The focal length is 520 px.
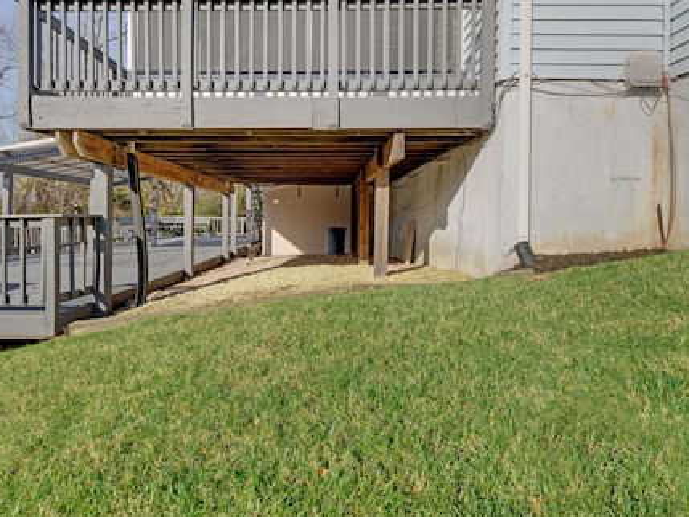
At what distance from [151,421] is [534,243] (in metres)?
4.14

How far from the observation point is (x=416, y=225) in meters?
8.68

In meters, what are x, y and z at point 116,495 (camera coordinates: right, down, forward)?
(-0.76, 0.78, 1.71)

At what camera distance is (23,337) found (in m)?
4.16

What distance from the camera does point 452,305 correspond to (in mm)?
3619

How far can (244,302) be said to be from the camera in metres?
4.65

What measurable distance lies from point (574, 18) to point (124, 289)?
566 centimetres

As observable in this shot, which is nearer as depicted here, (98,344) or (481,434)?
(481,434)

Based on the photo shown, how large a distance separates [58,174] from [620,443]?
37.4ft

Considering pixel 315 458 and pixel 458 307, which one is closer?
pixel 315 458

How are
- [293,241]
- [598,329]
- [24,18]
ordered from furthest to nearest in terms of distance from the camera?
[293,241] → [24,18] → [598,329]

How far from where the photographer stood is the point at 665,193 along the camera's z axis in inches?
201

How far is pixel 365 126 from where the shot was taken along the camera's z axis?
5.00 metres

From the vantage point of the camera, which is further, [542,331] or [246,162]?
[246,162]

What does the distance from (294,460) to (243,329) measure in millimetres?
1650

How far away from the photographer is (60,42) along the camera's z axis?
461 cm

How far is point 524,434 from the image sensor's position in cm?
195

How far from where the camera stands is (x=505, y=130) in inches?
199

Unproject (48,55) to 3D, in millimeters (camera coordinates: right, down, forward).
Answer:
(-2780, -1910, 4548)

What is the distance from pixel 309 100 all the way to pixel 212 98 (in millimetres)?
941

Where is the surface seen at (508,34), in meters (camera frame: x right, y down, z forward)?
(1.59, -2.20, 5.03)

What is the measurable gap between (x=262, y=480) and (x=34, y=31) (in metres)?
4.74

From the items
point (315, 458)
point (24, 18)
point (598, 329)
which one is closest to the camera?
point (315, 458)
